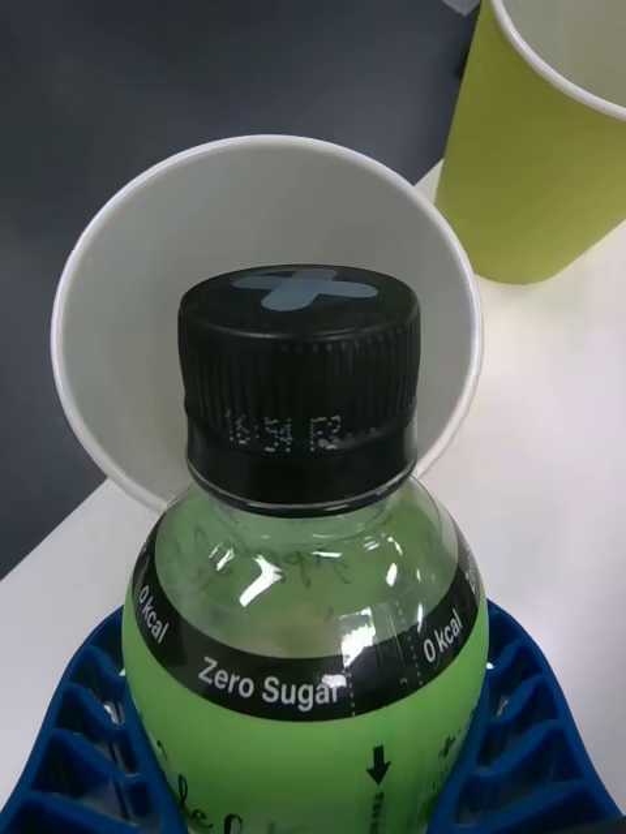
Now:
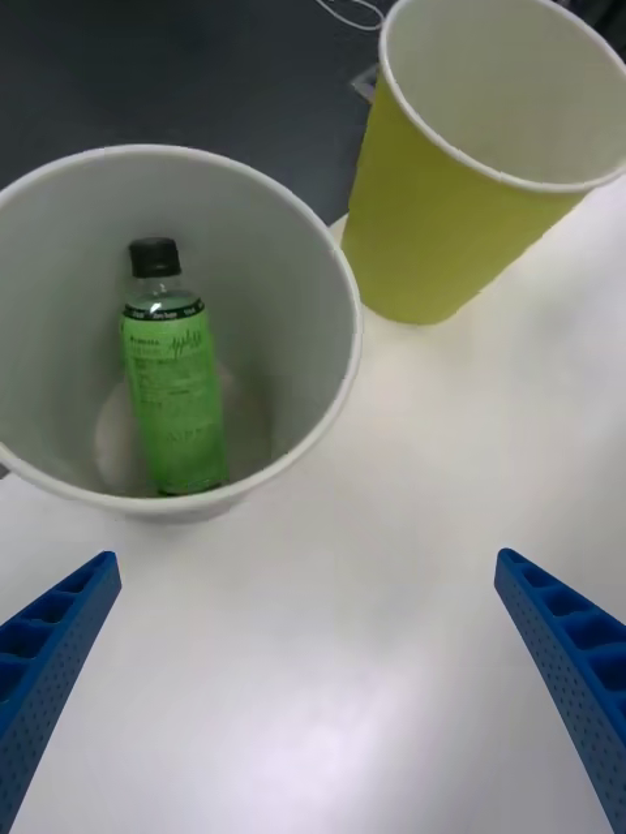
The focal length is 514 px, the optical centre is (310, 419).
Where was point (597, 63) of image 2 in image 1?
out of view
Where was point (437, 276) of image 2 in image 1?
[550, 233]
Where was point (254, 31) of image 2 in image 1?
out of view
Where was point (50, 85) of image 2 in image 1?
[116, 41]
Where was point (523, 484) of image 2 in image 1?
out of view
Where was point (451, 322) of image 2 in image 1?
[562, 277]
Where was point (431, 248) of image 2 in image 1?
[545, 204]
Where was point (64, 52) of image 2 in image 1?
[126, 2]
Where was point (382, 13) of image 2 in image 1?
out of view
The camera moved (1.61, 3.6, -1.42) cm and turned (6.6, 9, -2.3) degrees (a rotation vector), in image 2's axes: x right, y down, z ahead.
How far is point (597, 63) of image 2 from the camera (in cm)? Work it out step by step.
Match in image 1: out of view, so can't triangulate
Depth by eye: about 40.3 cm
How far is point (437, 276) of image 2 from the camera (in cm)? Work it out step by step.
Match in image 1: (550, 233)
Lens distortion: small
Corrected for the turn = (550, 233) rotated by (-6.6, -9, 2.3) degrees = (457, 313)
Disparity in y = 313 - 276 = 37 px
Pixels from centre = 313 - 419 = -106 px
Depth = (focal length * move down - pixels from centre * move ahead) / disparity = (514 * 3.6 - (-106) * (-1.42)) / 37 = (1850.4 - 150.52) / 37 = 1699.88 / 37 = 45.9 cm
